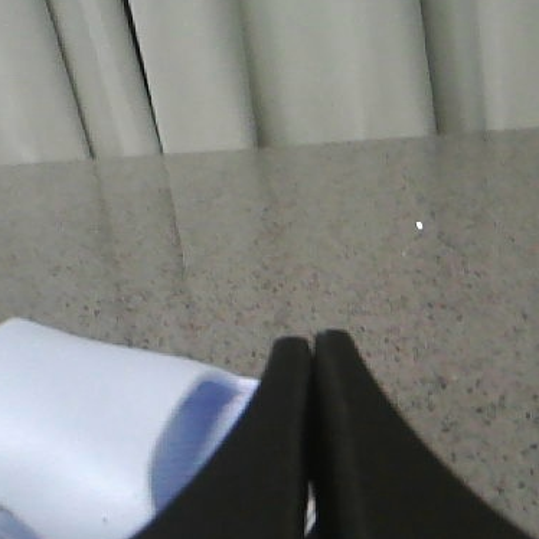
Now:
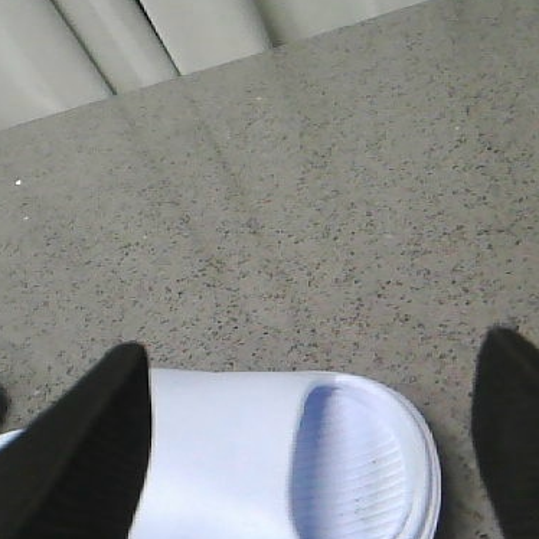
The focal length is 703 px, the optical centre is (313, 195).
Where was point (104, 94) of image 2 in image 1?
[83, 156]
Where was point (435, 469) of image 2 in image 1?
hidden
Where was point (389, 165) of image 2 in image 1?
[345, 242]
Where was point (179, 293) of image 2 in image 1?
[96, 311]
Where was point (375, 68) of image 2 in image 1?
[351, 173]
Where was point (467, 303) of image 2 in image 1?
[395, 359]
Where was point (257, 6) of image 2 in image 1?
[254, 106]
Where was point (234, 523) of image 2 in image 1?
[81, 473]
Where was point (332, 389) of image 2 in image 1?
[231, 393]
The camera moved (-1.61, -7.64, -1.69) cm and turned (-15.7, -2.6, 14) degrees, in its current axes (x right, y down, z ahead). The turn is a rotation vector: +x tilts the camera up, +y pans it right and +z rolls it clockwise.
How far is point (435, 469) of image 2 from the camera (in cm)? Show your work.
Same point in image 1: hidden, so can't triangulate
Depth by eye ≈ 24.4 cm
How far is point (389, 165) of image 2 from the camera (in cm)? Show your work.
Same point in image 1: (345, 242)
Lens distortion: small
With the camera's turn undone = (345, 242) rotated by (15.7, 2.6, -14) degrees = (365, 35)
Shift in y = 35 - 165 = -130 px
Pixels from centre = 35 - 195 = -160 px
Depth = (focal length * move down - pixels from centre * move ahead) / shift = (703 * (-7.64) - (-160) * (-1.69)) / (-130) = (-5370.92 - 270.4) / (-130) = -5641.32 / (-130) = 43.4 cm
